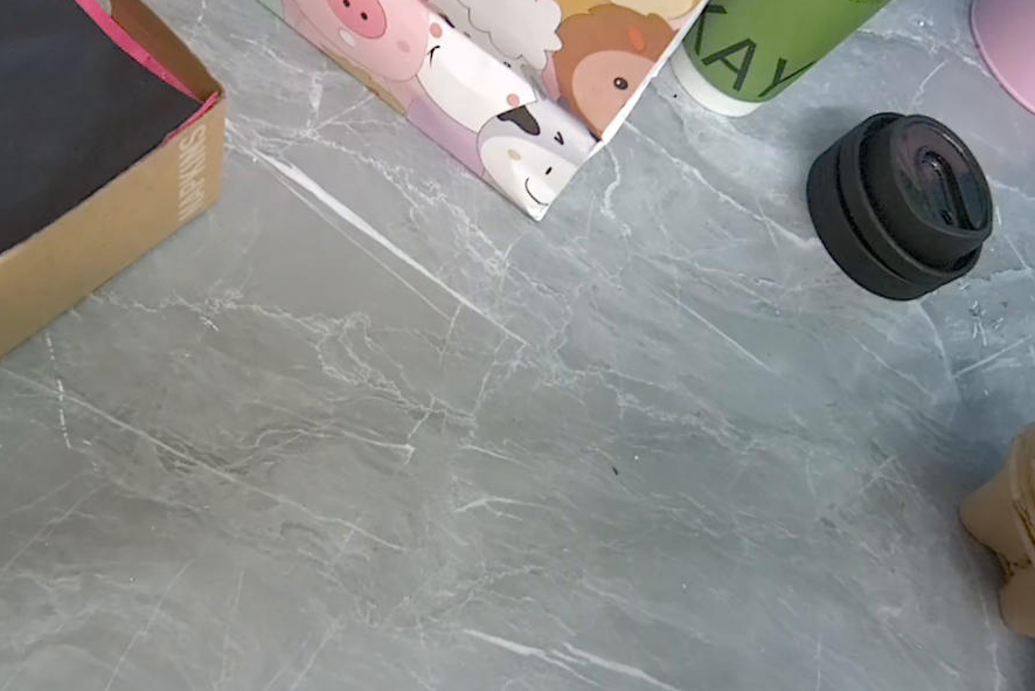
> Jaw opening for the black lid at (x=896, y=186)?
9.1 centimeters
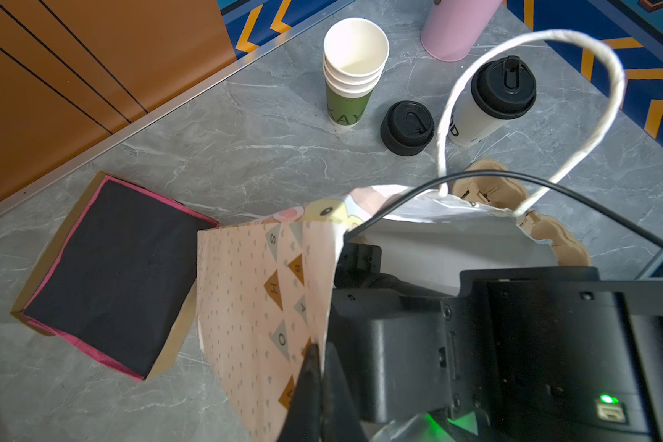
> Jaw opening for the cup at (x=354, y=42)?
7.8 centimeters
